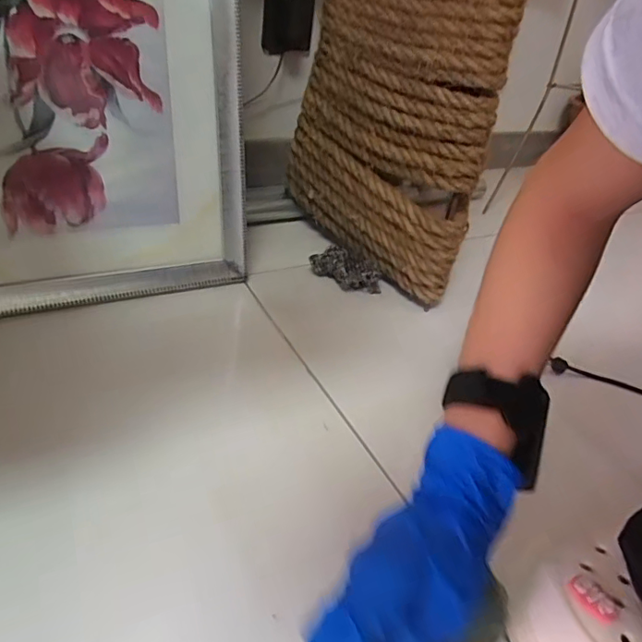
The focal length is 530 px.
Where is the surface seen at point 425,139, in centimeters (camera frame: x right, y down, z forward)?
(12.5, -21.7, 61.5)

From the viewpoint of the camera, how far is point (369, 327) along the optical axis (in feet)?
2.122

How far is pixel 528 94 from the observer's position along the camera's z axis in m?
1.133

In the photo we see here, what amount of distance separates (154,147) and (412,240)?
325 millimetres

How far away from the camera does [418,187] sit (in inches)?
24.65

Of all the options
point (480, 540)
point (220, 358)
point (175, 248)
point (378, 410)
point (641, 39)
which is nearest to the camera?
point (641, 39)

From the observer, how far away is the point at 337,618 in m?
0.270

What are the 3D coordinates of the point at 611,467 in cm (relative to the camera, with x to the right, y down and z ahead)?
(30.8, 15.5, 56.6)

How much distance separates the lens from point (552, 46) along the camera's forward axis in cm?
106.8

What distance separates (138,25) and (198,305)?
12.54 inches

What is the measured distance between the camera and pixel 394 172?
652 mm

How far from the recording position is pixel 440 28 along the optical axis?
22.02 inches

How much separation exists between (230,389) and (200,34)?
0.414 metres

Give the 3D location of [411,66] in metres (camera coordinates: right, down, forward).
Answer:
(0.108, -0.305, 0.609)

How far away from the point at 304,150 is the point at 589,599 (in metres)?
0.637

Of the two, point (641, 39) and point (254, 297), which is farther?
point (254, 297)

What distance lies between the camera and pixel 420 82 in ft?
1.978

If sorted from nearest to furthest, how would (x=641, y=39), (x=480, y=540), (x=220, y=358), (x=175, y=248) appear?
(x=641, y=39) < (x=480, y=540) < (x=220, y=358) < (x=175, y=248)

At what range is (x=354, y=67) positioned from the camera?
670mm

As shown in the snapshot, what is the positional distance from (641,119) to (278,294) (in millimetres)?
522

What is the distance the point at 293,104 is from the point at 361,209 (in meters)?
0.352

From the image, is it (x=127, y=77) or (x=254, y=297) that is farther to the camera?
(x=254, y=297)

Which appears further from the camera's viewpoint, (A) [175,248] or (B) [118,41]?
(A) [175,248]
